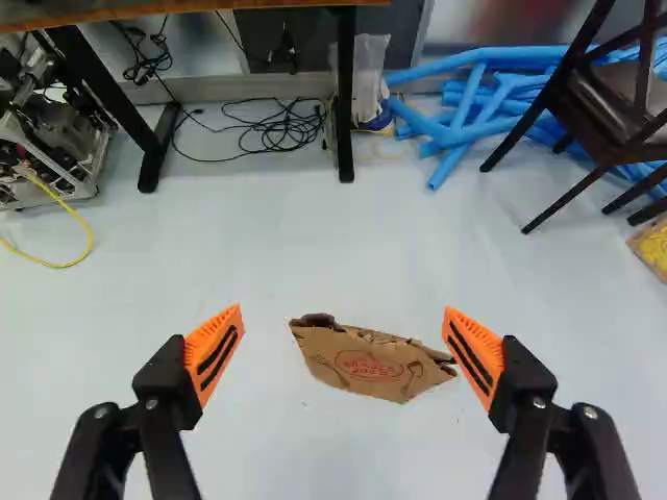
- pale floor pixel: (250, 229)
